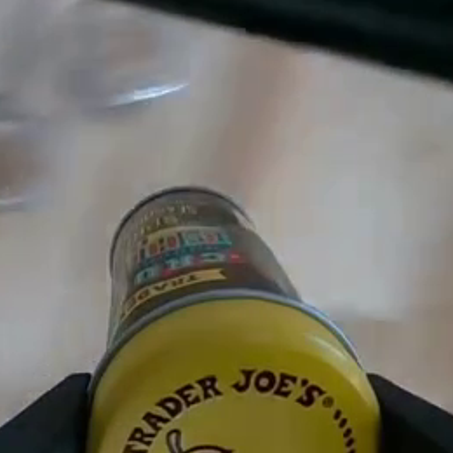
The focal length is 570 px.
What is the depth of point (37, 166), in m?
0.241
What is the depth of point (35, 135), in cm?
23.8
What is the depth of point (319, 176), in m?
0.268
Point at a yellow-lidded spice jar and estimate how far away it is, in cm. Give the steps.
Location: (230, 427)
Edge pixels: (94, 374), (372, 390)
Span in pixels = √((372 − 94)² + (390 − 374)²) = 278 px
Real span ≈ 4.3 cm
Distance from the camera = focal length × real span ÷ span in pixels = 570 × 4.3 ÷ 278 = 8.8 cm
